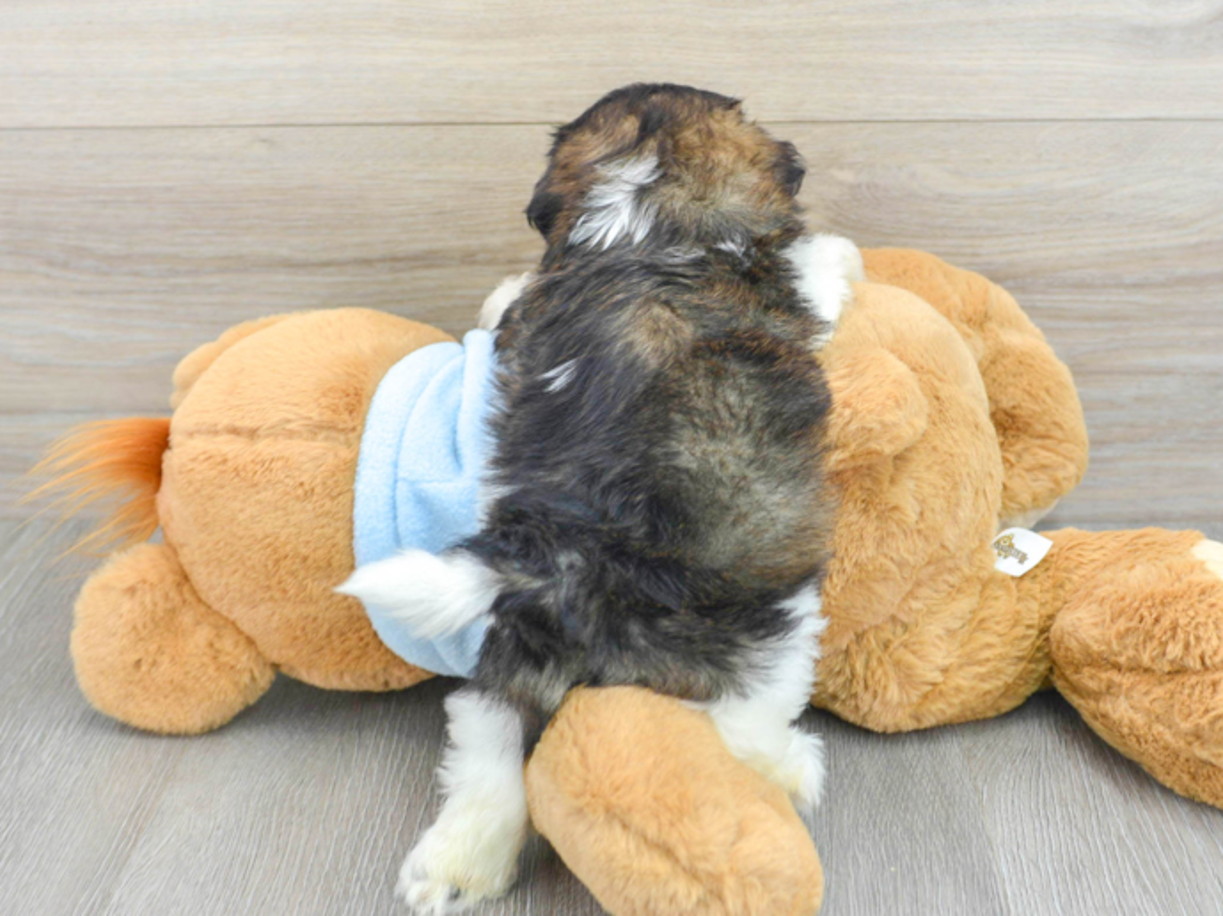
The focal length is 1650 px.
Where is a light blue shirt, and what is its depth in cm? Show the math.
Position in the image: (425, 476)
Opposite edges: (414, 664), (435, 345)
Size in the image = √((435 - 414)² + (664 - 345)²) = 320 px
Actual size ≈ 12.0 cm
Depth = focal length × actual size / size in the image = 1650 × 12.0 / 320 = 61.9 cm
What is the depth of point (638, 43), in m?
0.73
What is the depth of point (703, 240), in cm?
60.4
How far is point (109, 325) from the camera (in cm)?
78.9
